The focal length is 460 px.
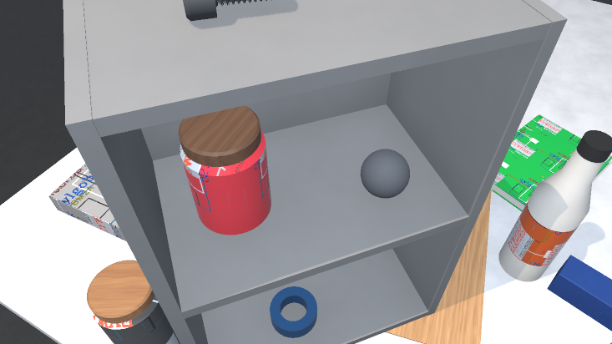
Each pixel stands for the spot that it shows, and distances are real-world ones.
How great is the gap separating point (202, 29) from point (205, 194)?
0.138 metres

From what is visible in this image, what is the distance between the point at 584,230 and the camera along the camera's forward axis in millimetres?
647

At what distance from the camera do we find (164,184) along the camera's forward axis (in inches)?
17.28

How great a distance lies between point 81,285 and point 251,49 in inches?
19.09

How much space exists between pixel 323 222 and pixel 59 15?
8.154ft

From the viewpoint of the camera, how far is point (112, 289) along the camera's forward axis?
1.412ft

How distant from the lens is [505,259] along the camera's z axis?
1.958ft

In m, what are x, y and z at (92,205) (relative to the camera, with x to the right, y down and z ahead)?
(-0.293, 0.046, 0.646)

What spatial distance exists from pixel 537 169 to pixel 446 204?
37.0 centimetres

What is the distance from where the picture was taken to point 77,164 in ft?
2.436

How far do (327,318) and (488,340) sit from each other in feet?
0.642

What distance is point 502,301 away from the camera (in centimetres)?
57.6

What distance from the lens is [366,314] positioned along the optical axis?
55.4 centimetres

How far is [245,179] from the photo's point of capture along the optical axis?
349 millimetres

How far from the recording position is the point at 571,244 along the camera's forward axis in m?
0.632

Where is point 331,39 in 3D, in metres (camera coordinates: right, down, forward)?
(0.015, -0.074, 0.253)

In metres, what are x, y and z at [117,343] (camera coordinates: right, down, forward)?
(-0.182, 0.166, 0.455)

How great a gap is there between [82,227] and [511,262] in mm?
588
